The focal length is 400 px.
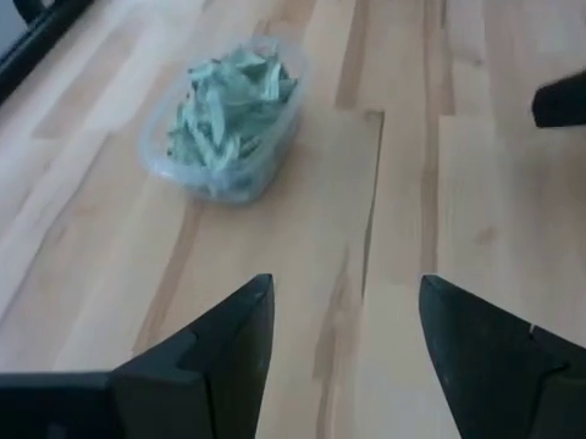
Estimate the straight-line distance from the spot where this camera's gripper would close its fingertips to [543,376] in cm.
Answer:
5.7

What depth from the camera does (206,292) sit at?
253mm

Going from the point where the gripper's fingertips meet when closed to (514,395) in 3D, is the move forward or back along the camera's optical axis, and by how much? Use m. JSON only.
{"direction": "back", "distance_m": 0.046}

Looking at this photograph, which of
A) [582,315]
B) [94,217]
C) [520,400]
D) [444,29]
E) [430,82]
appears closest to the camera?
[520,400]

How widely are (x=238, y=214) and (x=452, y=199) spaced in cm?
15.0

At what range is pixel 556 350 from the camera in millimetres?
62

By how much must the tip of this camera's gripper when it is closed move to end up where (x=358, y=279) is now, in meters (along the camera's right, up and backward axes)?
(0.025, -0.018, -0.137)

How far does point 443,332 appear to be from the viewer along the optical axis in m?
0.088

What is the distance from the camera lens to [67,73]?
0.405 m

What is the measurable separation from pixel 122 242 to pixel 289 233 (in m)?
0.118

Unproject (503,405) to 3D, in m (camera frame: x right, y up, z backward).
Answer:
(0.036, -0.032, -0.066)

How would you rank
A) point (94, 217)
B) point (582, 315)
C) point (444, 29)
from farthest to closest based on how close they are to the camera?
point (444, 29) > point (94, 217) > point (582, 315)

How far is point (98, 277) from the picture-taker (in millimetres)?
268

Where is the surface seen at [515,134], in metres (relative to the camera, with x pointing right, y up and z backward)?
(0.172, 0.065, -0.295)

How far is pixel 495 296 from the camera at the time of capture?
0.228 metres

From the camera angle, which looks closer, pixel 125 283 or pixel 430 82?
pixel 125 283

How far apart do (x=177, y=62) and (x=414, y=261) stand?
0.302 meters

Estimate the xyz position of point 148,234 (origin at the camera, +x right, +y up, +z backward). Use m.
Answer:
(-0.101, -0.011, -0.283)

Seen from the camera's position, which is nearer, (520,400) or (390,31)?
(520,400)

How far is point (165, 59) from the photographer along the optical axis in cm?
40.2

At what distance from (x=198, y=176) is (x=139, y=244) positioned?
0.230ft

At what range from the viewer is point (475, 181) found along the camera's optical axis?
0.276 metres

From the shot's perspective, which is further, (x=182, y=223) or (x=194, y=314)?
(x=182, y=223)

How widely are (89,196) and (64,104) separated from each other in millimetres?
128

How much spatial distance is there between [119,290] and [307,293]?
12.3cm

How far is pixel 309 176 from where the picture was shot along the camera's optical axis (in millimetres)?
296

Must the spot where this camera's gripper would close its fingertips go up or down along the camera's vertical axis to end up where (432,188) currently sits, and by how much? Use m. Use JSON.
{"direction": "up", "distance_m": 0.042}
